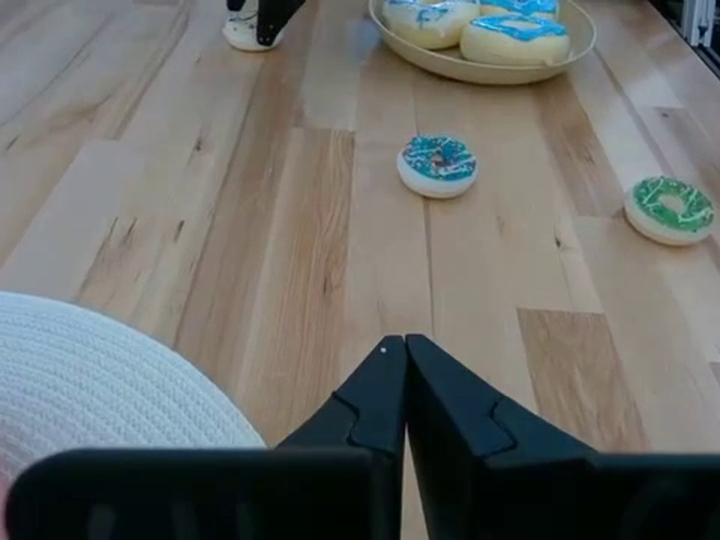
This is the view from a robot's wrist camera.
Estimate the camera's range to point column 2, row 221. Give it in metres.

0.269 meters.

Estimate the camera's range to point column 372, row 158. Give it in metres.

0.325 meters.

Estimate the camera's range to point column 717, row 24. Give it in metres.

0.548 meters.

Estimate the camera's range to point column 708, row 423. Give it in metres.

0.213 meters.

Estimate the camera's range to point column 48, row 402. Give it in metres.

0.201 meters.

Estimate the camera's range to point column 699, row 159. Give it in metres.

0.346 meters.

